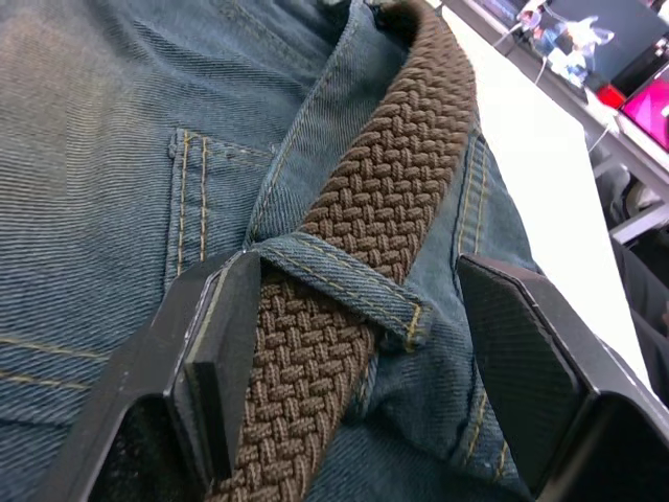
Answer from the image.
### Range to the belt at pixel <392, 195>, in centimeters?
~10.5 centimeters

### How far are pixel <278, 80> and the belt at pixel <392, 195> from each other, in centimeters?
~9.0 centimeters

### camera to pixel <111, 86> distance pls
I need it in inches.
~4.9 inches

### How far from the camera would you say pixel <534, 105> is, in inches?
~19.7 inches

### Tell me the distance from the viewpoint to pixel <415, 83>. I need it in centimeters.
~12.1 centimeters

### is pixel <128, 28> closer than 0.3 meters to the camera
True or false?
true

